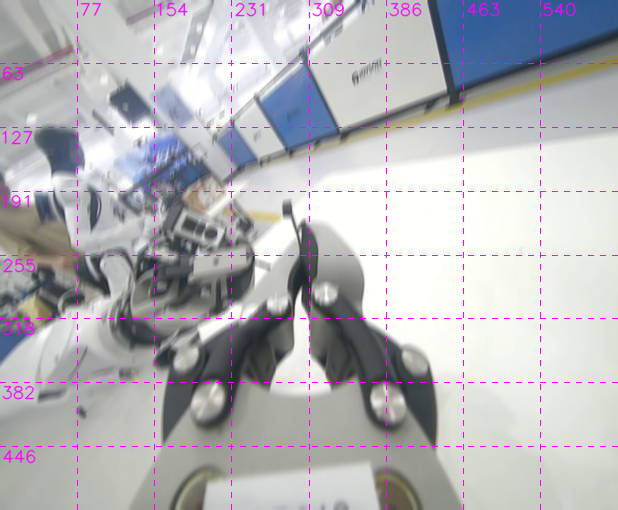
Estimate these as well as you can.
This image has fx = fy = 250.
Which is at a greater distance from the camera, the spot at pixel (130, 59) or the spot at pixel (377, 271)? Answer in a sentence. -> In this photo, of the spot at pixel (130, 59) and the spot at pixel (377, 271), the more distant one is the spot at pixel (130, 59).
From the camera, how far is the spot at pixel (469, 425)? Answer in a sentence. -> The spot at pixel (469, 425) sits 0.19 m from the camera.
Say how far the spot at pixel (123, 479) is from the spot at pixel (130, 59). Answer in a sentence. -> The distance of the spot at pixel (123, 479) from the spot at pixel (130, 59) is about 5.12 m.
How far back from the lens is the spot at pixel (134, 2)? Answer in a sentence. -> Judging by eye, the spot at pixel (134, 2) is 3.70 m from the camera.
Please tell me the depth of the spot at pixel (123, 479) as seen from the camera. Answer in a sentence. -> The spot at pixel (123, 479) appears at a camera distance of 1.27 m.
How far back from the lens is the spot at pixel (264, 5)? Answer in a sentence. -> The distance between the lens and the spot at pixel (264, 5) is 4.15 m.
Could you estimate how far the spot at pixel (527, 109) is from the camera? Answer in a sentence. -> In this image, the depth of the spot at pixel (527, 109) is roughly 1.44 m.
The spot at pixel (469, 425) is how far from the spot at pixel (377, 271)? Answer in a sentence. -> Measured point to point, the spot at pixel (377, 271) and the spot at pixel (469, 425) are 0.20 m apart.
